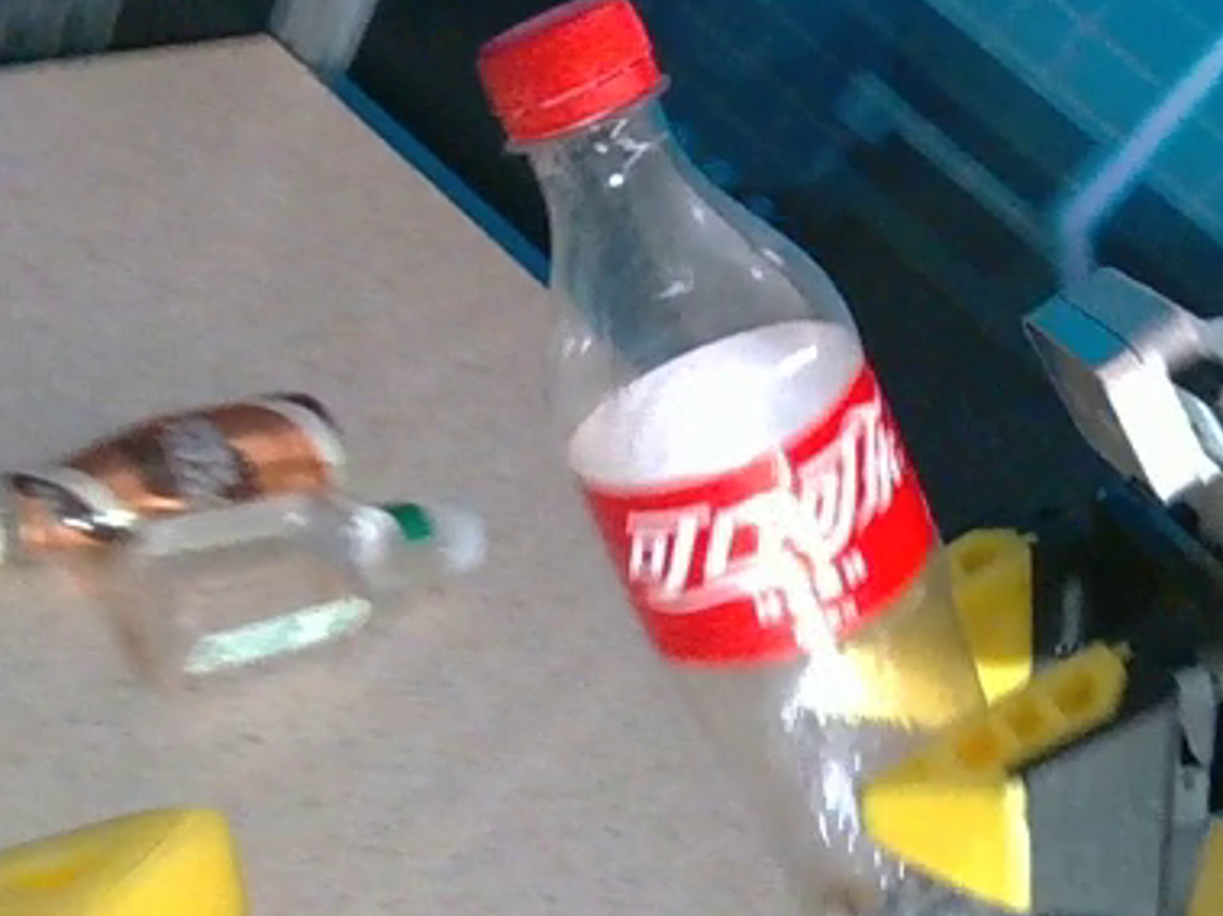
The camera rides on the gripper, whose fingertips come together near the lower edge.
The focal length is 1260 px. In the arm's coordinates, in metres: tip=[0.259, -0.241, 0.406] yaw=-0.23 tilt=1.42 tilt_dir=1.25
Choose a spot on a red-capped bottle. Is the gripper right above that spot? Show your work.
Red-capped bottle: at (734, 446)
Going straight down, the gripper lands: below the image
Offset right in the image ≈ 0.034 m
Offset up in the image ≈ 0.128 m
Image right, in the arm's axes = (cos(yaw), sin(yaw)) = (cos(-0.23), sin(-0.23)) = (0.974, -0.228)
Image up, in the arm's axes = (-sin(yaw), cos(yaw)) = (0.228, 0.974)
Move = offset right × image right + offset up × image up = 0.034 × (0.974, -0.228) + 0.128 × (0.228, 0.974) = (0.062, 0.117) m
New position = tip + move = (0.259, -0.241) + (0.062, 0.117) = (0.321, -0.124) m
Length of the move = √(0.062² + 0.117²) = 0.132 m
Lined up (within 0.02 m)? 0.132 ≥ 0.02, so no
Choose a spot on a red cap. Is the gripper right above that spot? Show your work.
Red cap: at (576, 66)
Going straight down, the gripper lands: below the image
Offset right in the image ≈ -0.022 m
Offset up in the image ≈ 0.154 m
Image right, in the arm's axes = (cos(yaw), sin(yaw)) = (cos(-0.23), sin(-0.23)) = (0.974, -0.228)
Image up, in the arm's axes = (-sin(yaw), cos(yaw)) = (0.228, 0.974)
Move = offset right × image right + offset up × image up = -0.022 × (0.974, -0.228) + 0.154 × (0.228, 0.974) = (0.014, 0.155) m
New position = tip + move = (0.259, -0.241) + (0.014, 0.155) = (0.273, -0.086) m
Length of the move = √(0.014² + 0.155²) = 0.156 m
Lined up (within 0.02 m)? 0.156 ≥ 0.02, so no
